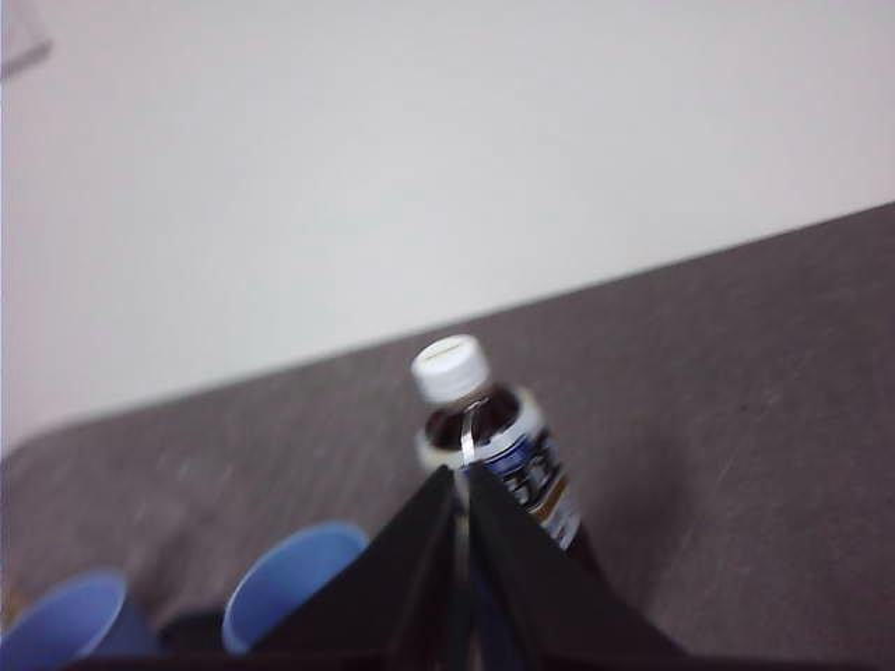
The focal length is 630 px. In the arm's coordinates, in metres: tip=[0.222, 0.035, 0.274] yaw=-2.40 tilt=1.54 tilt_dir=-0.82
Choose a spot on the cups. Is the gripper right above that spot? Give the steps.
Cups: pixel (290, 585)
Spot straight below the gripper: below the picture
Gap right in the picture ≈ -0.171 m
Gap up in the picture ≈ 0.185 m
Picture right, in the arm's axes = (cos(yaw), sin(yaw)) = (cos(-2.40), sin(-2.40)) = (-0.737, -0.675)
Picture up, in the arm's axes = (-sin(yaw), cos(yaw)) = (0.675, -0.737)
Move = gap right × picture right + gap up × picture up = -0.171 × (-0.737, -0.675) + 0.185 × (0.675, -0.737) = (0.251, -0.021) m
Target = tip + move = (0.222, 0.035) + (0.251, -0.021) = (0.473, 0.014) m
Length of the move = √(0.251² + (-0.021)²) = 0.252 m
Lined up (within 0.02 m)? 0.252 ≥ 0.02, so no
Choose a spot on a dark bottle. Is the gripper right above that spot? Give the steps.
Dark bottle: pixel (492, 442)
Spot straight below the gripper: below the picture
Gap right in the picture ≈ -0.014 m
Gap up in the picture ≈ 0.132 m
Picture right, in the arm's axes = (cos(yaw), sin(yaw)) = (cos(-2.40), sin(-2.40)) = (-0.737, -0.675)
Picture up, in the arm's axes = (-sin(yaw), cos(yaw)) = (0.675, -0.737)
Move = gap right × picture right + gap up × picture up = -0.014 × (-0.737, -0.675) + 0.132 × (0.675, -0.737) = (0.099, -0.088) m
Target = tip + move = (0.222, 0.035) + (0.099, -0.088) = (0.321, -0.053) m
Length of the move = √(0.099² + (-0.088)²) = 0.132 m
Lined up (within 0.02 m)? 0.132 ≥ 0.02, so no
